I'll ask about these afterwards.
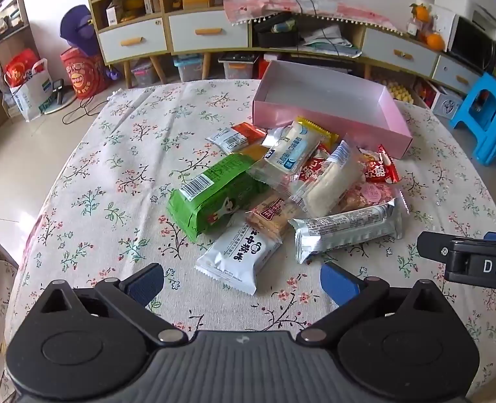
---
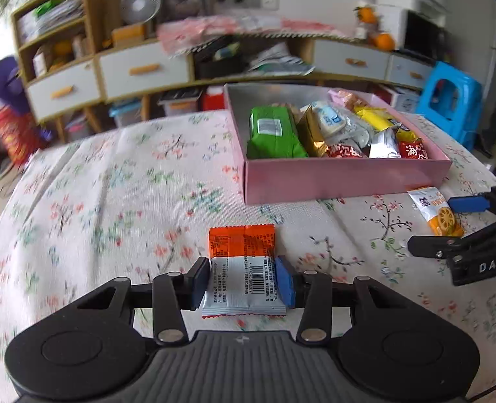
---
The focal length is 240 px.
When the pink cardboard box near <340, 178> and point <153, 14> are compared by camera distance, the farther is point <153, 14>.
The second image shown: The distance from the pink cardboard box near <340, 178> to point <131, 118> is 1045 millimetres.
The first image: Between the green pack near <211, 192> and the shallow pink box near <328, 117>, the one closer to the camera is the green pack.
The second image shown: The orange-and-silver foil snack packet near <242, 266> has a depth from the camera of 148 millimetres.
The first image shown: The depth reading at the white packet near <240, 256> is 220 millimetres.
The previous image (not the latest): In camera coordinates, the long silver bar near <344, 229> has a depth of 221 millimetres.
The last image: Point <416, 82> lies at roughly 1067 millimetres from the camera.
